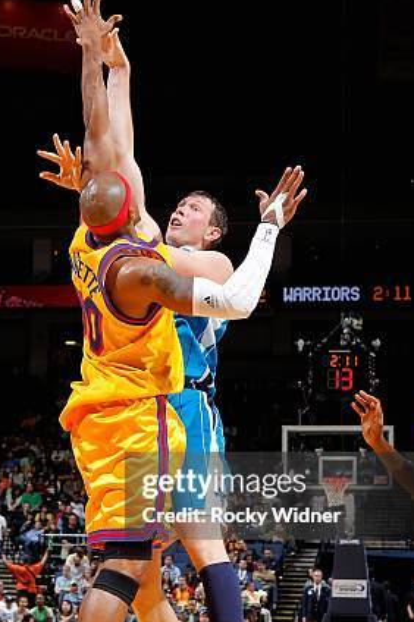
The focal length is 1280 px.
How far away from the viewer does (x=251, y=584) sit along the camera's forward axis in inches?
699

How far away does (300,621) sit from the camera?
18026mm

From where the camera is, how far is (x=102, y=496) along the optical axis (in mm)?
4803

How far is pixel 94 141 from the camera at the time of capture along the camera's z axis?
17.5 feet

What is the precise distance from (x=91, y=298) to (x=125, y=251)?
0.26 meters

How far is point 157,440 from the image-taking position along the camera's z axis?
4.86 metres

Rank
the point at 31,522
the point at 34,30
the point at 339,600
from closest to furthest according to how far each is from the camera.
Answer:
the point at 339,600
the point at 31,522
the point at 34,30

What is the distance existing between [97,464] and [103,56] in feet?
6.16

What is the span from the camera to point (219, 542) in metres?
5.18

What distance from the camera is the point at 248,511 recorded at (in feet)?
50.5

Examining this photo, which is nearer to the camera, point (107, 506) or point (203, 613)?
point (107, 506)

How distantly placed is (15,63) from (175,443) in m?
23.2

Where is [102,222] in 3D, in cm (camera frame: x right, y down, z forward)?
(-40, -34, 491)

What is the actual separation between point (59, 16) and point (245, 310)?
23.1 meters

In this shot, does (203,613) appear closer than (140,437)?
No

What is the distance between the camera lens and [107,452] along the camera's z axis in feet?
15.9

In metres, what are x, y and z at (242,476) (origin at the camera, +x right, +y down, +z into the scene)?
(0.51, 2.32, 18.00)

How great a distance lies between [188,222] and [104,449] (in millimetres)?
1204

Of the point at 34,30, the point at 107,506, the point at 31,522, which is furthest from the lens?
the point at 34,30

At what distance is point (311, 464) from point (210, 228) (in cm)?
1414

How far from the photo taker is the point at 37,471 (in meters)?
24.6

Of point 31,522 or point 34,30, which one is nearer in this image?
point 31,522

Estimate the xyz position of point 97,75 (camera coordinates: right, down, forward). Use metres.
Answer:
(-0.46, -0.98, 5.37)
